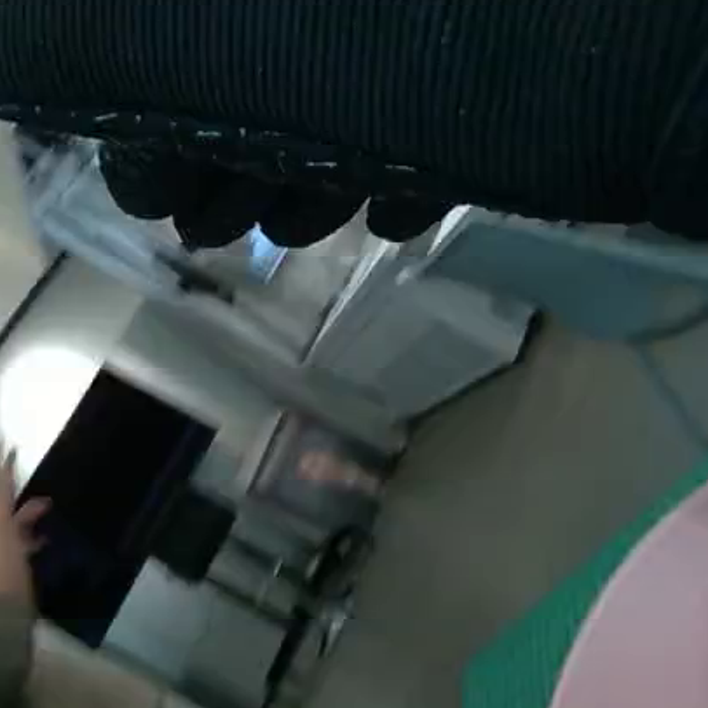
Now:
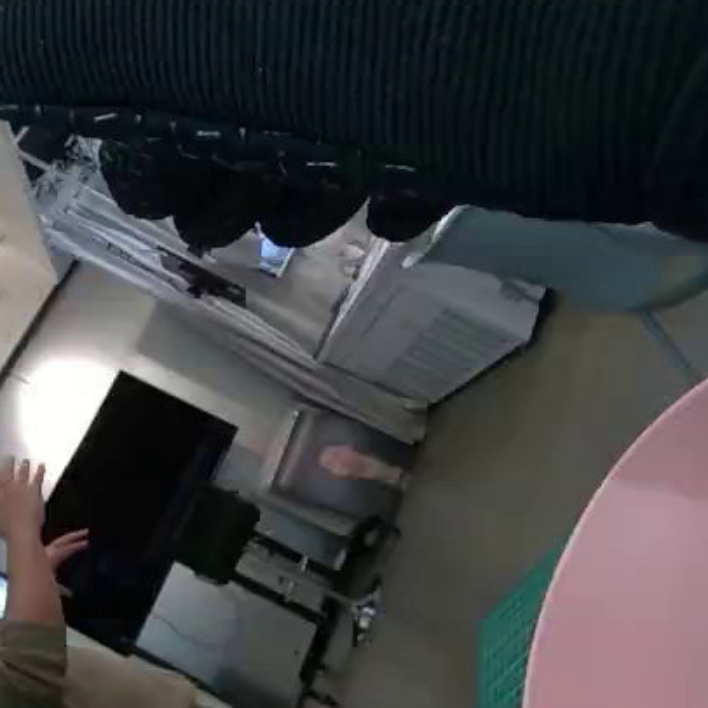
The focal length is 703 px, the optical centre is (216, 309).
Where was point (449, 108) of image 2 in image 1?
on the gripper
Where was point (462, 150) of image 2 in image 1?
on the gripper
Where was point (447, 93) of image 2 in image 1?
on the gripper
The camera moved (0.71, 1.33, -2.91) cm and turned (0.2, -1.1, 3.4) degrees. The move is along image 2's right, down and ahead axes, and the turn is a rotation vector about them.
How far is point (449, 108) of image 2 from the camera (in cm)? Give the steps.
Same point in image 1: it moves with the camera, so can't triangulate
Depth by eye ≈ 7.2 cm
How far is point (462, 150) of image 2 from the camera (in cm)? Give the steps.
Same point in image 1: it moves with the camera, so can't triangulate
Depth by eye ≈ 7.4 cm
